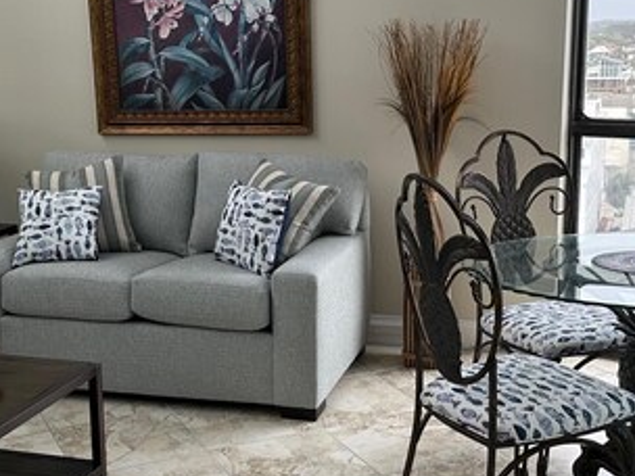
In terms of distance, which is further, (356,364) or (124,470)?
(356,364)

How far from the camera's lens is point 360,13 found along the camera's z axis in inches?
179

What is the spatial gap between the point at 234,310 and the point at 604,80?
187 centimetres

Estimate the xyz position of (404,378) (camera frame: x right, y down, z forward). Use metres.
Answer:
(0.36, 0.59, 4.34)

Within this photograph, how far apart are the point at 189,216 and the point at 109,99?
77cm

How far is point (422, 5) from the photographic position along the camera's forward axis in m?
4.48

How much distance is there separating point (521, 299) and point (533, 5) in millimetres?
1290

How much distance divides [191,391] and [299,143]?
1326 millimetres

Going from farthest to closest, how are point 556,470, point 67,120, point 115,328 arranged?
point 67,120
point 115,328
point 556,470

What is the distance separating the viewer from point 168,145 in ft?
16.1

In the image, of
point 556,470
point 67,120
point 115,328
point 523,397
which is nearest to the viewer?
point 523,397

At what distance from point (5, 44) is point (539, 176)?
2717mm

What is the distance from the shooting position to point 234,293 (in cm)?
384

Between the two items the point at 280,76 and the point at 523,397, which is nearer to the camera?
the point at 523,397

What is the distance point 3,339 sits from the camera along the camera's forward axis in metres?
4.19

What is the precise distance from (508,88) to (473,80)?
0.51 feet

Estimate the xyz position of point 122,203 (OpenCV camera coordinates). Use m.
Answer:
(-0.85, -0.15, 4.53)

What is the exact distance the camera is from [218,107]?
4.79 meters

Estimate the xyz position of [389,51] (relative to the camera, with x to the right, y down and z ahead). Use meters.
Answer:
(0.31, -0.82, 4.53)

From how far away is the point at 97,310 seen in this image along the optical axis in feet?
13.2

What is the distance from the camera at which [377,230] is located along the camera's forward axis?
185 inches

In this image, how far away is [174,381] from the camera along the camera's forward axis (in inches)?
158
